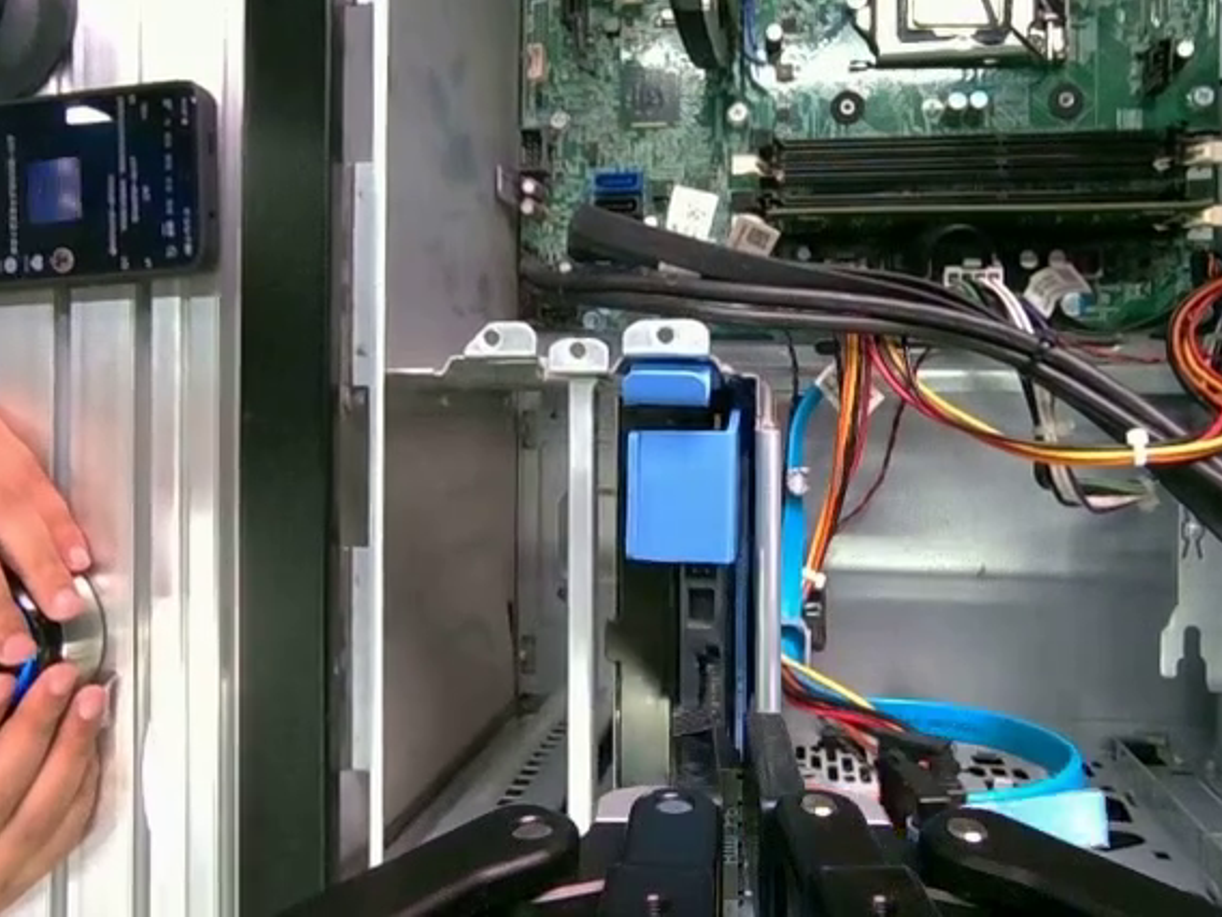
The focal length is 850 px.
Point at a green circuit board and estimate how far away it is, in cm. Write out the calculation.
Location: (614, 93)
Edges: (523, 72), (1218, 72)
Size in pixels = 1218 − 523 = 695 px
Real size ≈ 24.3 cm
Distance from the camera = focal length × real size ÷ size in pixels = 850 × 24.3 ÷ 695 = 29.7 cm
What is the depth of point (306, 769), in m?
0.162
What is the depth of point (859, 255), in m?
0.289
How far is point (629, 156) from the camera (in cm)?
31.1
